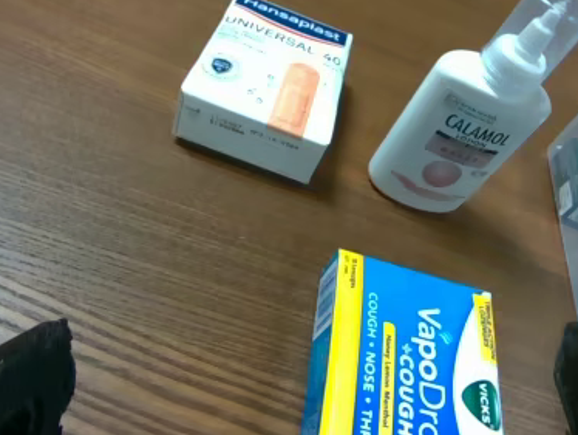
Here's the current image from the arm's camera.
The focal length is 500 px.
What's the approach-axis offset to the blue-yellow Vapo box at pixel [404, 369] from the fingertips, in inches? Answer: About 3.0 inches.
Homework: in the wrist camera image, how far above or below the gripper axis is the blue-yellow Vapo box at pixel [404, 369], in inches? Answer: 3.5 inches down.
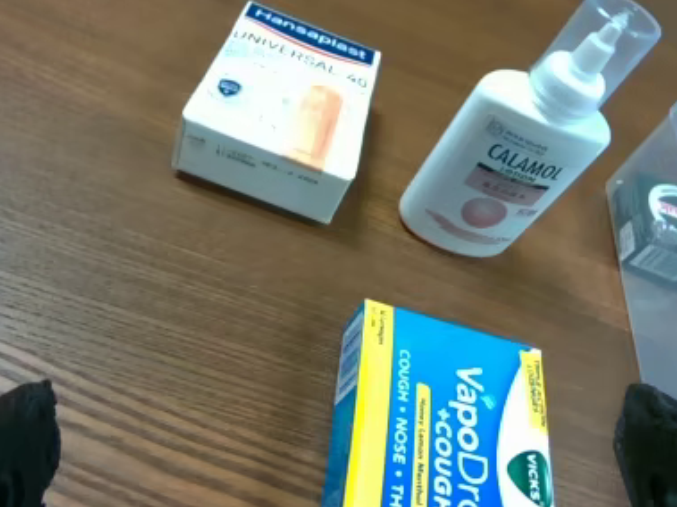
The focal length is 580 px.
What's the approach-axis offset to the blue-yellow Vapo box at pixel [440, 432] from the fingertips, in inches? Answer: About 3.1 inches.
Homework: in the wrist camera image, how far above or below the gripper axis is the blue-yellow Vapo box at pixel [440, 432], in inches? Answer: 3.5 inches down.
